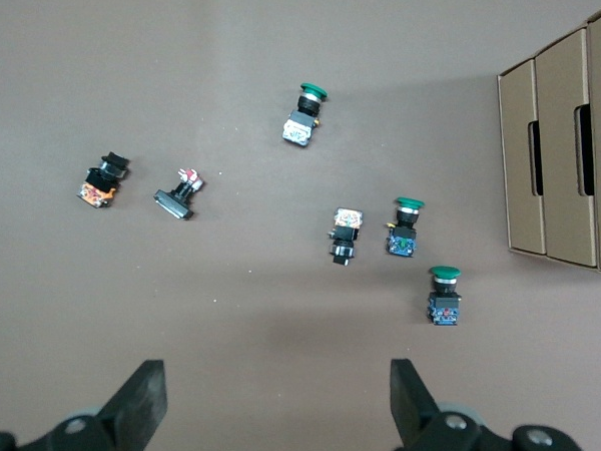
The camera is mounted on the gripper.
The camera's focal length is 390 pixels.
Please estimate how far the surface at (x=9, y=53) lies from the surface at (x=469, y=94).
64.2 cm
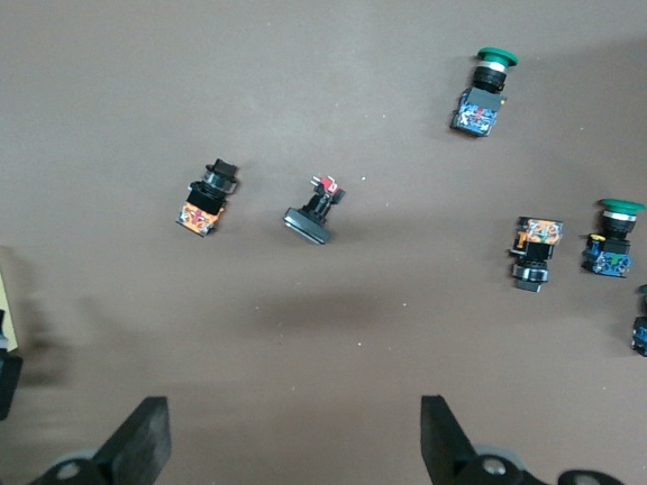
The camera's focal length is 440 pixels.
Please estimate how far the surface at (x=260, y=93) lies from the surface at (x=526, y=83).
26.8 cm
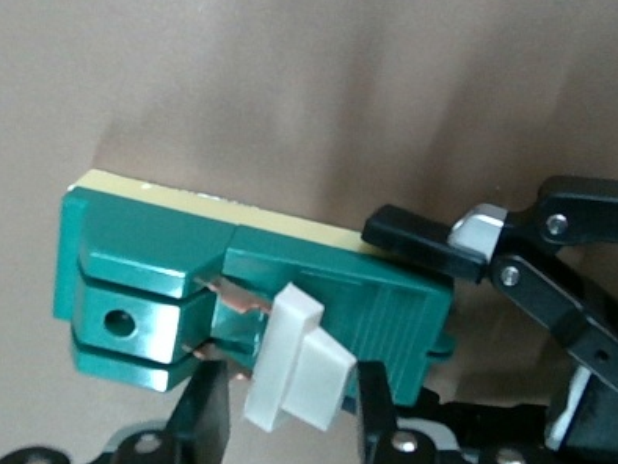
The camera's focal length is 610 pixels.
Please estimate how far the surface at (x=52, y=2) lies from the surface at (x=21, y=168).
5.6 cm
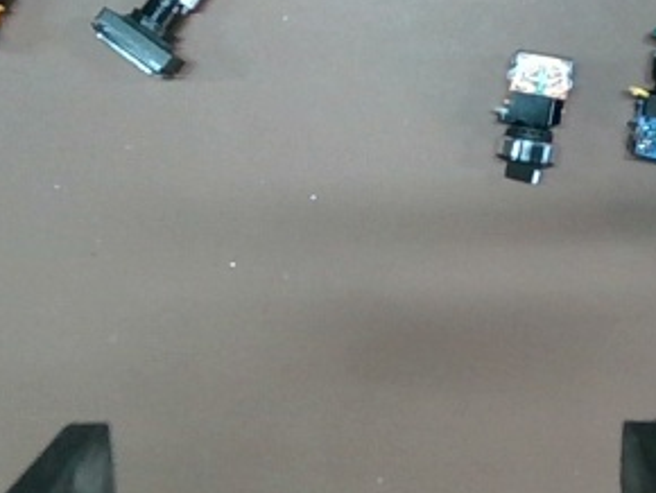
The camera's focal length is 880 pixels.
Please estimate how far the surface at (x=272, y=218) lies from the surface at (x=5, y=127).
17.8 cm
